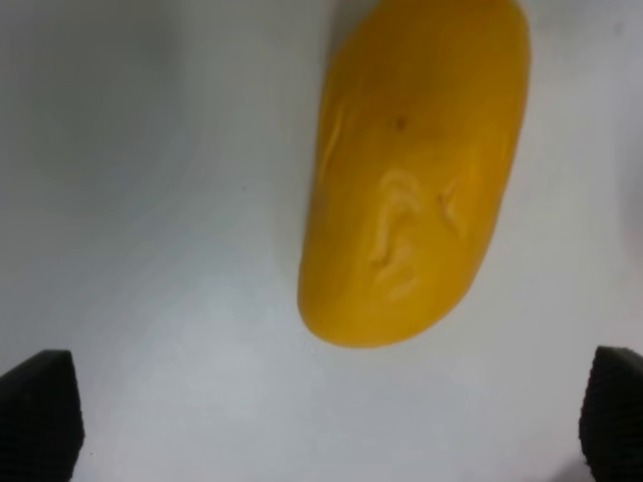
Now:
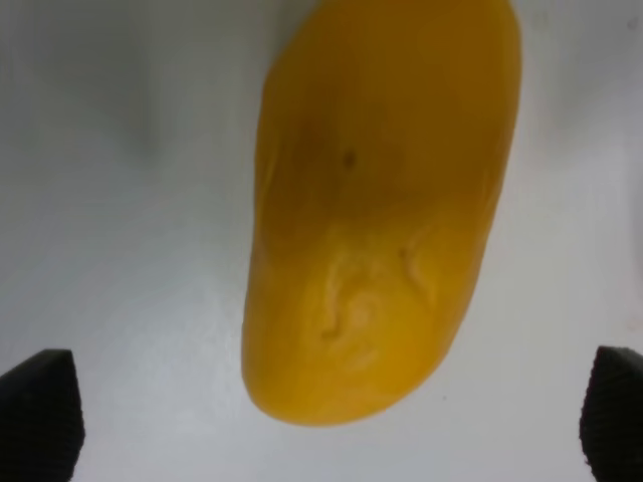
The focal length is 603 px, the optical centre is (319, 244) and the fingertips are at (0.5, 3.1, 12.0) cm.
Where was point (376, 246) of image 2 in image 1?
[419, 192]
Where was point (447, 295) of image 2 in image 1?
[475, 235]
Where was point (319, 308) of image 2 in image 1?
[371, 242]
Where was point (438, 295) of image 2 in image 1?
[467, 233]
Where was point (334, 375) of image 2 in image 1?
[383, 296]
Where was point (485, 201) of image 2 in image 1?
[505, 159]
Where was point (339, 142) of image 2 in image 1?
[394, 106]
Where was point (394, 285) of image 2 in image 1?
[433, 223]
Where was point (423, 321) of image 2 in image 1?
[456, 254]
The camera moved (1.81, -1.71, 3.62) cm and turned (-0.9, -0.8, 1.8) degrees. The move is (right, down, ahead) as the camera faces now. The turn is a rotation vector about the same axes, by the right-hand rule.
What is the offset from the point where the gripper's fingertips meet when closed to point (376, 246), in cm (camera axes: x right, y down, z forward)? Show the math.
Match in image 1: (419, 192)
Lens distortion: small
Corrected for the turn = (419, 192) rotated by (0.9, 0.8, -1.8) degrees = (426, 179)
Disparity in y = 179 − 246 = -67 px
Pixels from centre = 179 − 244 = -65 px
Depth = (focal length × move down − pixels from centre × move ahead) ÷ disparity = (603 × (-1.71) − (-65) × 3.62) ÷ (-67) = (-1031.13 − (-235.3)) ÷ (-67) = -795.83 ÷ (-67) = 11.9 cm
Right of the camera = (x − centre x) × depth ÷ focal length = (376 − 319) × 11.9 ÷ 603 = 1.1 cm
Down from the camera = (y − centre y) × depth ÷ focal length = (246 − 244) × 11.9 ÷ 603 = 0.0 cm
Offset = (right, down, depth) − fingertips = (1.1, 0.0, 11.9) − (0.5, 3.1, 12.0) = (0.6, -3.1, -0.1) cm
Would closing now pinch that exact spot? no
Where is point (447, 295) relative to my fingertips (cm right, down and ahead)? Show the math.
Match in image 1: (475, 235)
Lens distortion: small
Corrected for the turn = (475, 235) rotated by (0.9, 0.8, -1.8) degrees = (484, 220)
Disparity in y = 220 − 295 = -75 px
Pixels from centre = 220 − 244 = -24 px
Depth = (focal length × move down − pixels from centre × move ahead) ÷ disparity = (603 × (-1.71) − (-24) × 3.62) ÷ (-75) = (-1031.13 − (-86.88)) ÷ (-75) = -944.25 ÷ (-75) = 12.6 cm
Right of the camera = (x − centre x) × depth ÷ focal length = (447 − 319) × 12.6 ÷ 603 = 2.7 cm
Down from the camera = (y − centre y) × depth ÷ focal length = (295 − 244) × 12.6 ÷ 603 = 1.1 cm
Offset = (right, down, depth) − fingertips = (2.7, 1.1, 12.6) − (0.5, 3.1, 12.0) = (2.2, -2.0, 0.6) cm
Would closing now pinch that exact spot? maybe
